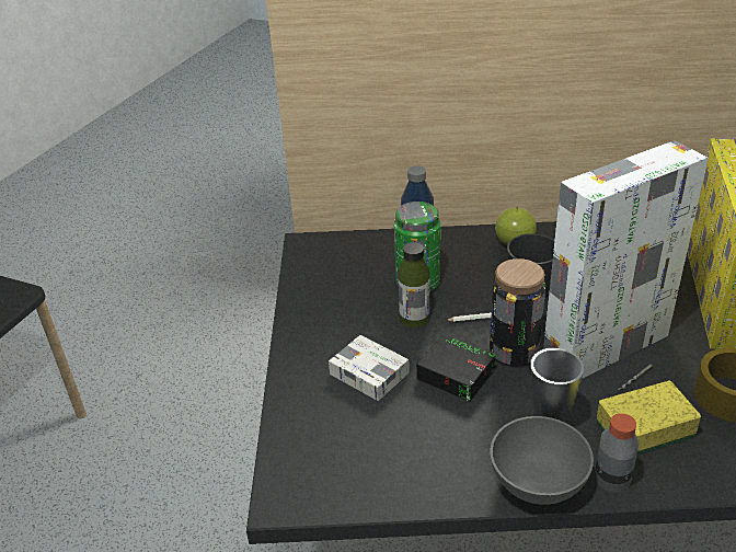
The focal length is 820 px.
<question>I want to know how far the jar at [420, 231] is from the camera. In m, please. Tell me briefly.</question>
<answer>1.26 m.</answer>
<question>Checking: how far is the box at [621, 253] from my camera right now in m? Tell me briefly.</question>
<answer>I'd say 1.05 m.</answer>
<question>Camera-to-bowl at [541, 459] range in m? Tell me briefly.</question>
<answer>I'd estimate 1.04 m.</answer>
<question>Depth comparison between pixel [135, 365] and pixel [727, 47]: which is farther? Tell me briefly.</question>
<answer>Pixel [135, 365], it's more distant.</answer>
